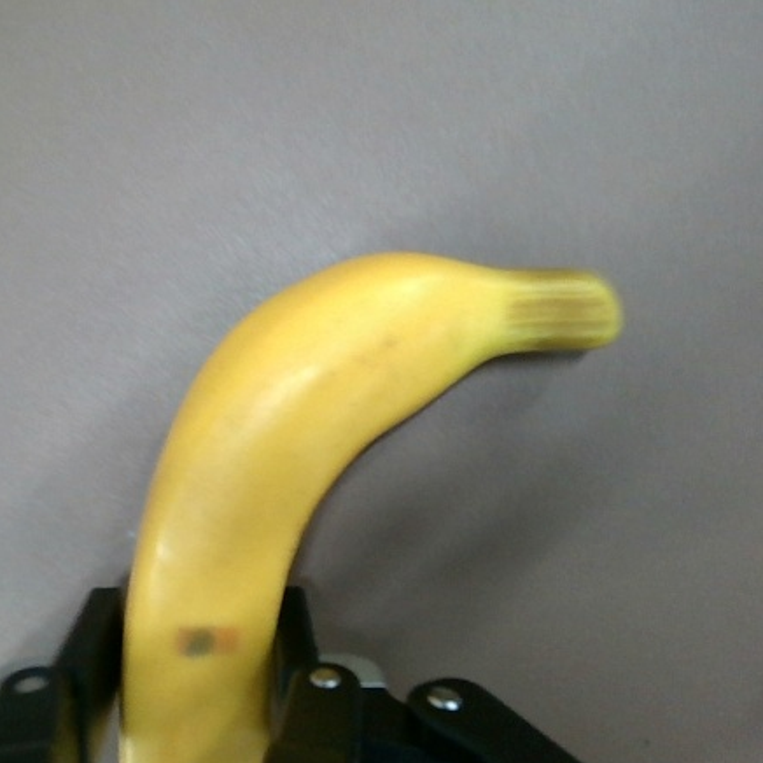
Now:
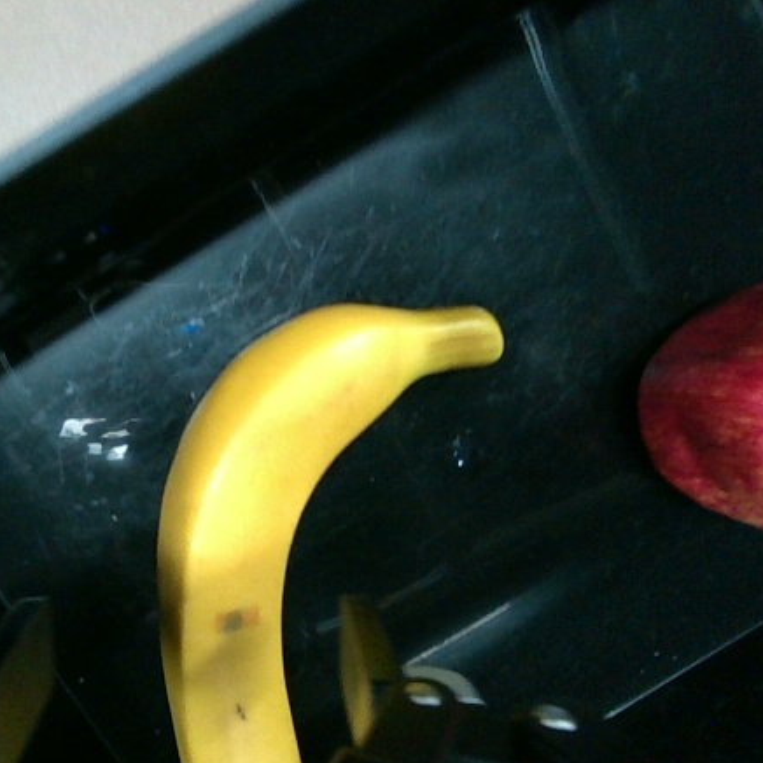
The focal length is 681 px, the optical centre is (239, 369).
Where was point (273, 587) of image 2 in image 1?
moved
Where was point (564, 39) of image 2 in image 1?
out of view
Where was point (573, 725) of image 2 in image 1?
on the gripper
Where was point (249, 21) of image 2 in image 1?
out of view
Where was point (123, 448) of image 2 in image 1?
out of view
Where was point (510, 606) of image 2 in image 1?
out of view
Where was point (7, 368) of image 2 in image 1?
out of view
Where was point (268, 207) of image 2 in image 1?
out of view
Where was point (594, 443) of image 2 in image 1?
out of view
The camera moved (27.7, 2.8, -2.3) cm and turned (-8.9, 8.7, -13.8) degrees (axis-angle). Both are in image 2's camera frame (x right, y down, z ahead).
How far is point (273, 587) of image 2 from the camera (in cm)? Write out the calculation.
In image 1: it moved, so can't triangulate
Depth by eye ≈ 16.5 cm
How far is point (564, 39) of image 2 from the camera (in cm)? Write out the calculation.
In image 1: out of view, so can't triangulate
Depth by eye ≈ 20.5 cm
